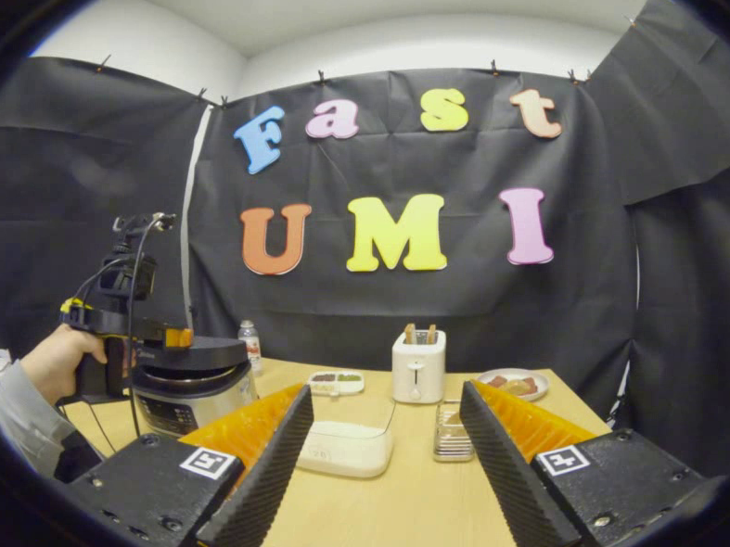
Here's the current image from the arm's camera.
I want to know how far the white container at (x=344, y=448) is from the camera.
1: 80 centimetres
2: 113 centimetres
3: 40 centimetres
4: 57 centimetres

3

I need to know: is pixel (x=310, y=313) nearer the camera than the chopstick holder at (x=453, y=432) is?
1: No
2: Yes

1

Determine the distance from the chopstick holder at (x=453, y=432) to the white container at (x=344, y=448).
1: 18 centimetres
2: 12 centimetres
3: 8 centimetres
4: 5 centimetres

1

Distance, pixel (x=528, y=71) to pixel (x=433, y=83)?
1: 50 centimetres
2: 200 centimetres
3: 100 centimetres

1

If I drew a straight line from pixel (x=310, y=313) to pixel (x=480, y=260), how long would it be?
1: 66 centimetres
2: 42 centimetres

1

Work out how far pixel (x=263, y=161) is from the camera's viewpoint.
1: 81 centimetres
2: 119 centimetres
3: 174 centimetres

2

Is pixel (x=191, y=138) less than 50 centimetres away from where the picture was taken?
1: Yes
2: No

2

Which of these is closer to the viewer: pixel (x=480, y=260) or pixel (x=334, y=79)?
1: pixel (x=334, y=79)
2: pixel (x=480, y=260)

2

